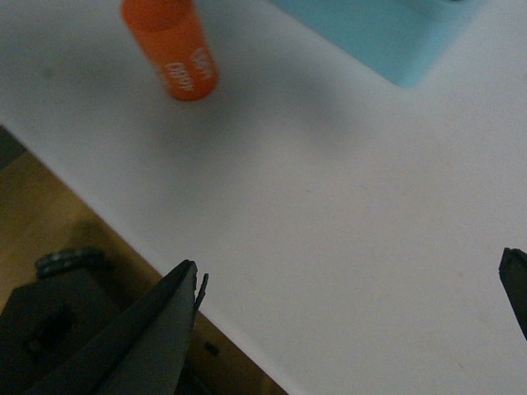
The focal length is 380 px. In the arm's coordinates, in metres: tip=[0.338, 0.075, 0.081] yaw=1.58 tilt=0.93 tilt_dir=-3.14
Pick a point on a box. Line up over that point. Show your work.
Box: at (395, 21)
Going straight down, the gripper lands at: (309, 309)
Error right in the image ≈ 0.049 m
Error up in the image ≈ 0.166 m
Image right, in the arm's axes = (cos(yaw), sin(yaw)) = (cos(1.58), sin(1.58)) = (-0.009, 1.000)
Image up, in the arm's axes = (-sin(yaw), cos(yaw)) = (-1.000, -0.009)
Move = error right · image right + error up · image up = 0.049 · (-0.009, 1.000) + 0.166 · (-1.000, -0.009) = (-0.166, 0.048) m
New position = tip + move = (0.338, 0.075) + (-0.166, 0.048) = (0.172, 0.123) m
Length of the move = √((-0.166)² + 0.048²) = 0.173 m
Lined up already (within 0.02 m)? 0.173 ≥ 0.02, so no
